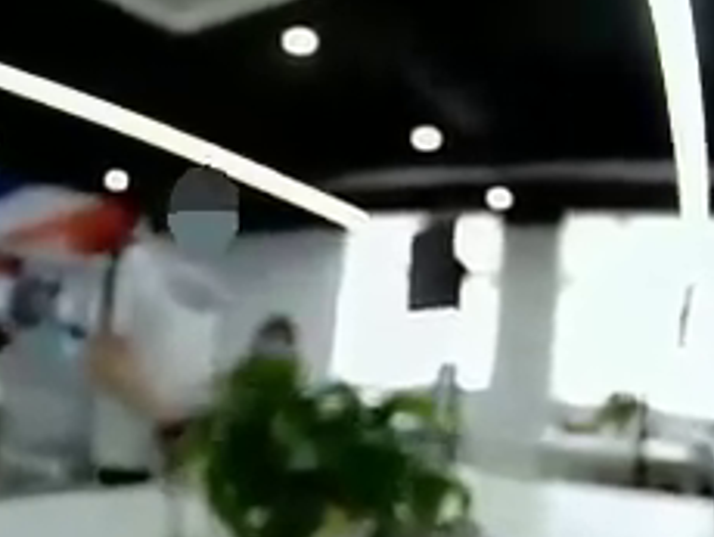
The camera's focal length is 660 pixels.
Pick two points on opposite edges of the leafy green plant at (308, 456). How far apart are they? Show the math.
True span ≈ 32.3 cm
Endpoints: (190, 451), (441, 462)
Span in the image = √((441 - 190)² + (462 - 451)²) = 251 px
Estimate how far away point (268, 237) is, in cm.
715.7
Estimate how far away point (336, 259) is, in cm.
668.5
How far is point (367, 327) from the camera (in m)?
6.449
